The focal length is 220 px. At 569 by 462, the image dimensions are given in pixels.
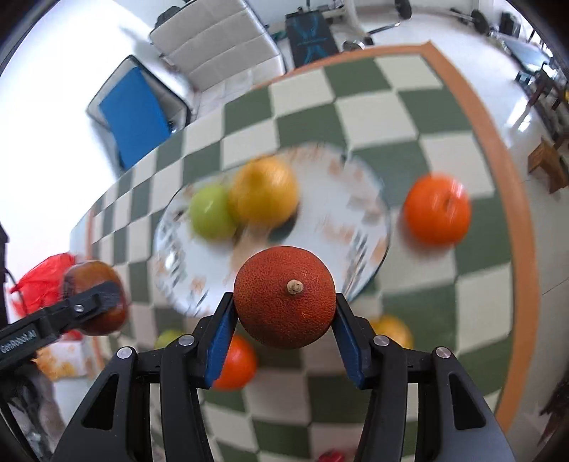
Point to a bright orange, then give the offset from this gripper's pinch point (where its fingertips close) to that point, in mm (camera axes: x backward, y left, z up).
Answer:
[436, 209], offset (-2, -112, 59)

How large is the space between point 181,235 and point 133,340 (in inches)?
9.26

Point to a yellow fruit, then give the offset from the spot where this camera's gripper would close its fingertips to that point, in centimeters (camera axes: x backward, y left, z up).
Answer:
[392,329], offset (-0.9, -8.0, -2.9)

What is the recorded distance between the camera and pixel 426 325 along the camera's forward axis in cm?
15.3

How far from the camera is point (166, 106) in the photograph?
755 mm

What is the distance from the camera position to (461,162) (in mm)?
154

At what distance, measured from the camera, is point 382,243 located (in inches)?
6.30

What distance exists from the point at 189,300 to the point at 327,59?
1.213 ft

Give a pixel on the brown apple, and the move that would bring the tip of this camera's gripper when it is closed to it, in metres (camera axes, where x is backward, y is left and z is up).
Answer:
[95,275], offset (0.017, 0.134, 0.012)

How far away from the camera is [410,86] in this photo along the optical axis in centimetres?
17.9

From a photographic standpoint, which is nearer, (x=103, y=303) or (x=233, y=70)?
(x=103, y=303)

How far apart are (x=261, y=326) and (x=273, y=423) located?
0.208 meters

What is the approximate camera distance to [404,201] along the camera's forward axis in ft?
0.576

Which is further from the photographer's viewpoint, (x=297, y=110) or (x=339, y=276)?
(x=297, y=110)

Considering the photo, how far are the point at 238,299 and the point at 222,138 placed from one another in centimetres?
25.0

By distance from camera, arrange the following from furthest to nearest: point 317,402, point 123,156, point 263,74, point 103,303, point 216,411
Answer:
point 123,156 → point 263,74 → point 216,411 → point 317,402 → point 103,303

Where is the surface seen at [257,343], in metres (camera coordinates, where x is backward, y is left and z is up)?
(-0.210, 0.026, -0.107)

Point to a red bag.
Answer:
(43, 280)

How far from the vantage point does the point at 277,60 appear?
0.633m

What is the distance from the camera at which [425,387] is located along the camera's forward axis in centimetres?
5.1

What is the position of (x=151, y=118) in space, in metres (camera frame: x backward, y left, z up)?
(-0.654, 0.519, 0.487)
